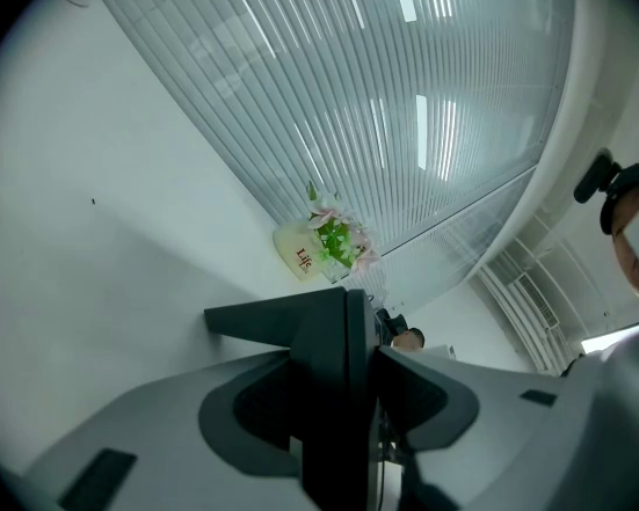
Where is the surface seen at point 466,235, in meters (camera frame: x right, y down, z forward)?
(0.996, -0.145, 0.960)

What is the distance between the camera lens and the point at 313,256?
0.328 meters

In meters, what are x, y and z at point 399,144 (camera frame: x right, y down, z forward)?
(0.204, -0.295, 0.390)

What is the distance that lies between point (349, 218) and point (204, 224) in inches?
9.03

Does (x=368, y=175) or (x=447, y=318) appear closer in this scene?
(x=368, y=175)

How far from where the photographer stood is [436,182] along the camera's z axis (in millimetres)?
530

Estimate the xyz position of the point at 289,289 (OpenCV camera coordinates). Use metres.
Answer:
(-0.052, 0.057, 0.293)

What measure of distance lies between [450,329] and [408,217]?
2.608 m

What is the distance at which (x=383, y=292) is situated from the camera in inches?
45.32

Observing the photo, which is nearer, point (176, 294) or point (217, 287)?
point (176, 294)

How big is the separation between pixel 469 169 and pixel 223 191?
0.820 metres

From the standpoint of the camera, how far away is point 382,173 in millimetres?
449

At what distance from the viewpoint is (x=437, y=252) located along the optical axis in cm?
97.3

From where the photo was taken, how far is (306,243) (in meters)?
0.317

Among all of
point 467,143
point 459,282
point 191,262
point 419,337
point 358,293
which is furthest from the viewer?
point 459,282

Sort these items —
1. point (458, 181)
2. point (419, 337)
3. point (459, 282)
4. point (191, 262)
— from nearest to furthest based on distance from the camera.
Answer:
point (191, 262) → point (458, 181) → point (419, 337) → point (459, 282)

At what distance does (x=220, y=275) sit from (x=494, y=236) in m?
2.140

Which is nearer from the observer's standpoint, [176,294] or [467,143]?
[176,294]

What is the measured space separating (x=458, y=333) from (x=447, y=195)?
2.652 m

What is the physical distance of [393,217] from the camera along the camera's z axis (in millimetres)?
609

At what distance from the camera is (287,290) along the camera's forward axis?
28.3cm

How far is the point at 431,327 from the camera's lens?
7.422 feet

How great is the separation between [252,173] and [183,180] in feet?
0.673
